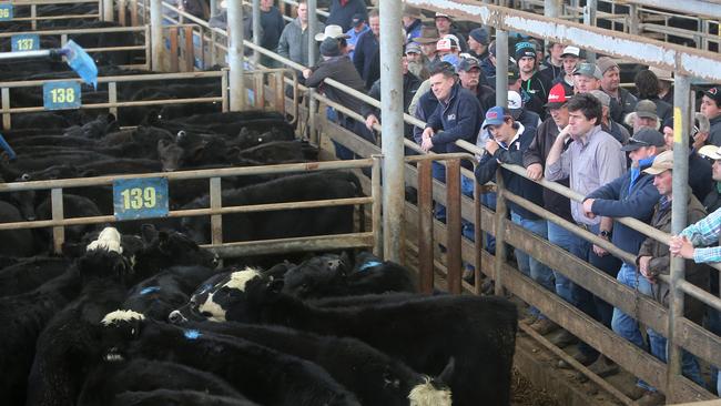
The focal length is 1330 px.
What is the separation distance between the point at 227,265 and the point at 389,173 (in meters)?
1.34

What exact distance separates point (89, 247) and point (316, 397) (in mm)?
2859

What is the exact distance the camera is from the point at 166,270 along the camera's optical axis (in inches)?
343

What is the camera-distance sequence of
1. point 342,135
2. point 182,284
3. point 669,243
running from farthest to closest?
1. point 342,135
2. point 182,284
3. point 669,243

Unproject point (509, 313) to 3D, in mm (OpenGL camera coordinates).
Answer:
(845, -625, -7551)

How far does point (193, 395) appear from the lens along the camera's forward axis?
20.1 ft

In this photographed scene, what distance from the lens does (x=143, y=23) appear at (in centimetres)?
2388

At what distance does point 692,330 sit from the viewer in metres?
6.99

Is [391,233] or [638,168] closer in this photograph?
[638,168]

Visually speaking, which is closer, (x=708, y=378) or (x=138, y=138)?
(x=708, y=378)

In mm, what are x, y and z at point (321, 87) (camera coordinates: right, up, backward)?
(-413, 1216, -13992)

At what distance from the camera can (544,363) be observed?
866cm

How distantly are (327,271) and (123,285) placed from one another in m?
1.30

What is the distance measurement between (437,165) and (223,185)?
1.95 m

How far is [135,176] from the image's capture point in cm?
905

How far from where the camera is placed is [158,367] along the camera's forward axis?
22.1ft

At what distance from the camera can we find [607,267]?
8312mm

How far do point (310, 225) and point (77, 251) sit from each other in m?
2.31

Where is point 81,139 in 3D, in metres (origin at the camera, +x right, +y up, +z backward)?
(-2.83, 0.65, -13.52)

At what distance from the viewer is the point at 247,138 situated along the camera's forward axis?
1325 cm

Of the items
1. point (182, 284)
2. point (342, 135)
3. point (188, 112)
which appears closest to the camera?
point (182, 284)

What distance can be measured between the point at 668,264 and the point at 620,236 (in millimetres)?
580
